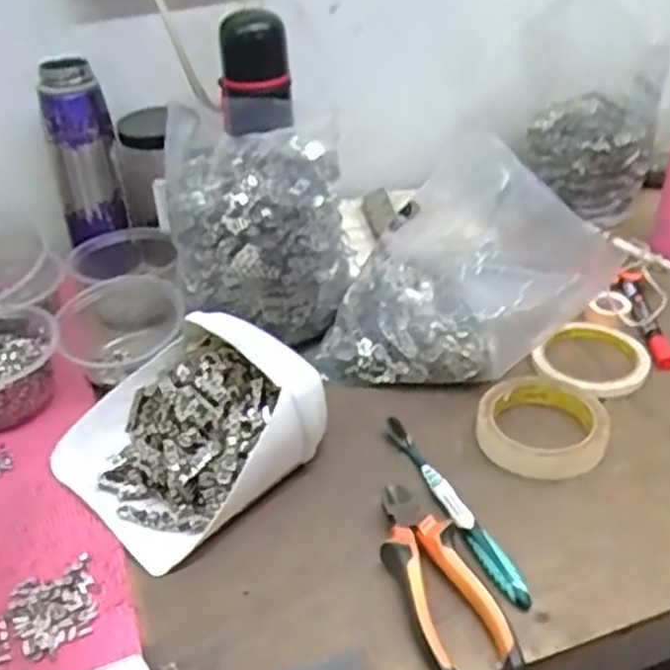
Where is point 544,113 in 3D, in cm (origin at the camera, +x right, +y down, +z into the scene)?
(23.8, -25.1, 88.8)

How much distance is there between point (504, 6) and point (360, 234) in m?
0.377

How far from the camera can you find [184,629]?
49.0 centimetres

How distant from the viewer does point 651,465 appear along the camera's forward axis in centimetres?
58.1

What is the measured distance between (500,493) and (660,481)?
0.115 meters

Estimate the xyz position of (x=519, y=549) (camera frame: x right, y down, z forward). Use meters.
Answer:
(0.125, 0.146, 0.529)

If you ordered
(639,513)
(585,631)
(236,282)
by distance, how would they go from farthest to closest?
(236,282)
(639,513)
(585,631)

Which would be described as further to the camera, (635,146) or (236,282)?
(635,146)

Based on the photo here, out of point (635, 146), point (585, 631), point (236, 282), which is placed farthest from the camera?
point (635, 146)

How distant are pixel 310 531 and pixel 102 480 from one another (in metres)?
0.157

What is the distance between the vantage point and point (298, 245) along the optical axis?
63.4 cm

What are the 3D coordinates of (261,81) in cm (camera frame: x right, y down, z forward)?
(-6.9, -23.6, 72.6)

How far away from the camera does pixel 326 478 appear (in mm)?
595

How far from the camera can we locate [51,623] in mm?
475

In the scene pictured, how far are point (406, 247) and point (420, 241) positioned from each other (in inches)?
0.56

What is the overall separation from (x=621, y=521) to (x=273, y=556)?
24.2cm

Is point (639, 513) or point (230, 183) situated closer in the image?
point (639, 513)

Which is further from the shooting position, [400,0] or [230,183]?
[400,0]

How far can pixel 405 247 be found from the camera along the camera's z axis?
734 millimetres

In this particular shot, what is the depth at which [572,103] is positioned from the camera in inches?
34.55

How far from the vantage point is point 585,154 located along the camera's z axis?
84.9 cm

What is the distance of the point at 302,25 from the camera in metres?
0.847

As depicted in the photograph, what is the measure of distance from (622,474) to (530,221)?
20.1 centimetres
